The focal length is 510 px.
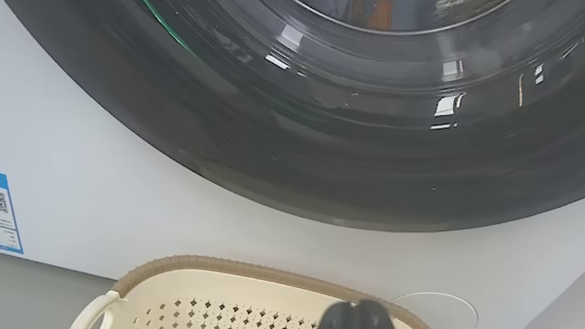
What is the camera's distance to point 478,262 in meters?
0.445

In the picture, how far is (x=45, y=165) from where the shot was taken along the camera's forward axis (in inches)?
17.09

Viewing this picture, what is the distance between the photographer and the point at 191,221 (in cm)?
45.5

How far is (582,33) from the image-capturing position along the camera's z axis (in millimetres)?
296

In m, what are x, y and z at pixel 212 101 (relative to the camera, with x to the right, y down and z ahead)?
(-0.049, -0.039, 0.339)

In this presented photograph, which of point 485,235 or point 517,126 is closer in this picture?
point 517,126

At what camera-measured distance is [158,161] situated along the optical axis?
0.415m

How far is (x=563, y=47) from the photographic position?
0.305 m

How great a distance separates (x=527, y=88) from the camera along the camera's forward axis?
31.7 centimetres

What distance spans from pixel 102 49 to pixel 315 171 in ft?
0.487

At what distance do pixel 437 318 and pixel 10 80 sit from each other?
426 millimetres

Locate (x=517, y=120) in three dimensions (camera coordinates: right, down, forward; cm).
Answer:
(14.7, -2.9, 32.0)

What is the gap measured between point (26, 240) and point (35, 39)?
0.796 feet

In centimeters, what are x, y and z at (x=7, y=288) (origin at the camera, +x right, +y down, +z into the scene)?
(-27.4, 12.2, 51.8)

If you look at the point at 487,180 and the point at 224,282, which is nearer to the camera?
the point at 487,180

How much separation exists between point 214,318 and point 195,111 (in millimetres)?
214

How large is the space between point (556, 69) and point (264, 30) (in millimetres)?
188

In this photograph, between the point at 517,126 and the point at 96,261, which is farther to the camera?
the point at 96,261

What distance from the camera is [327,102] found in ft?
1.134

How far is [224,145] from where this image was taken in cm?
35.2

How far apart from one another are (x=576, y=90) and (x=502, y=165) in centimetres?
6.5
